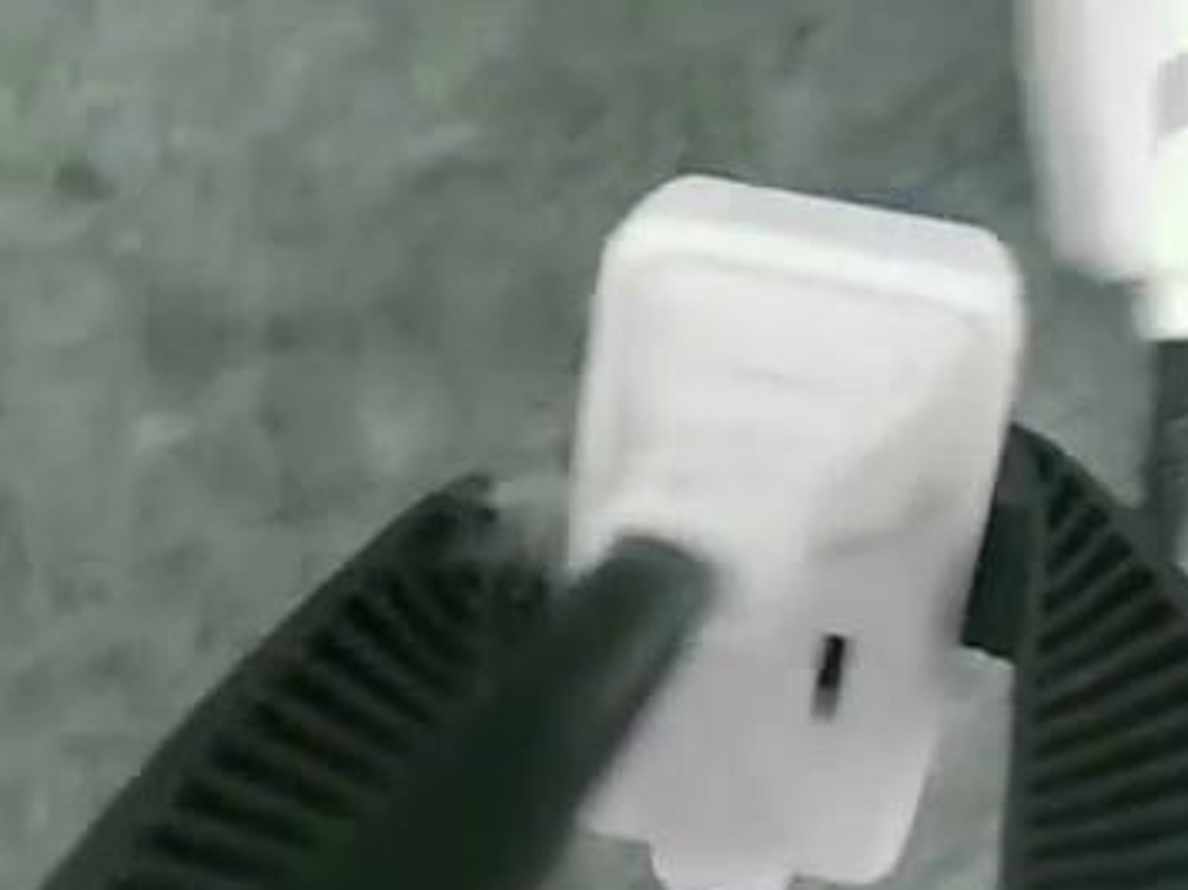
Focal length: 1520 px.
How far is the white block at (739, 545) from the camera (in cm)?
11.3
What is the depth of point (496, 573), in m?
0.110
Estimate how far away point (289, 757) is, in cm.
9.0
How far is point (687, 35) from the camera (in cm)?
15.8
